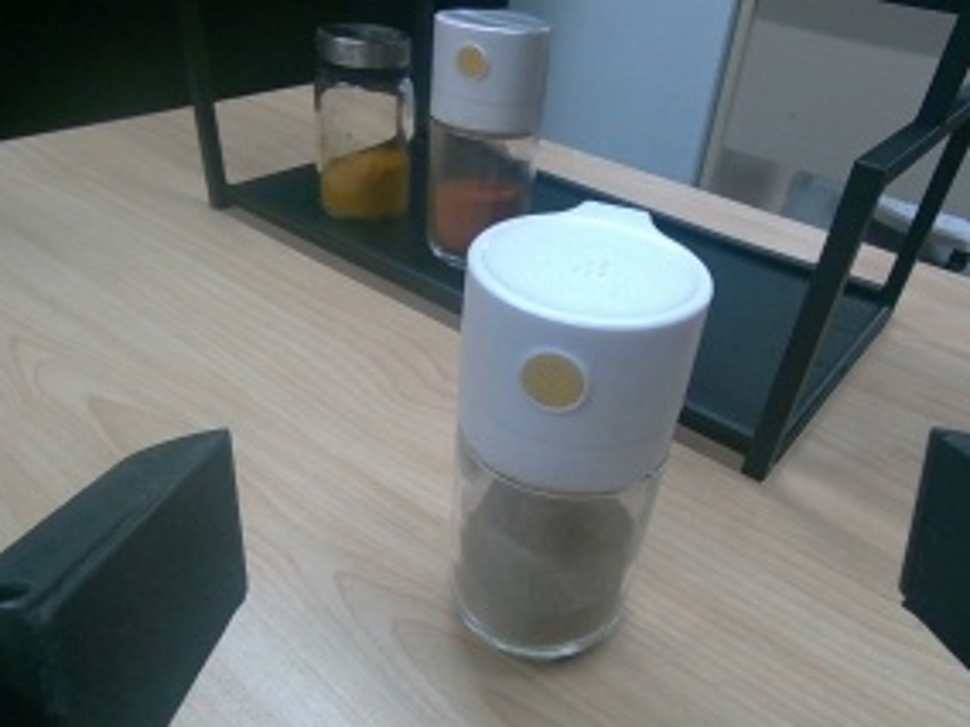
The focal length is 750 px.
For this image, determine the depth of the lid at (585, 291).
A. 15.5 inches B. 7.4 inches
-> B.
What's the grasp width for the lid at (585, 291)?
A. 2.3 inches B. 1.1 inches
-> A.
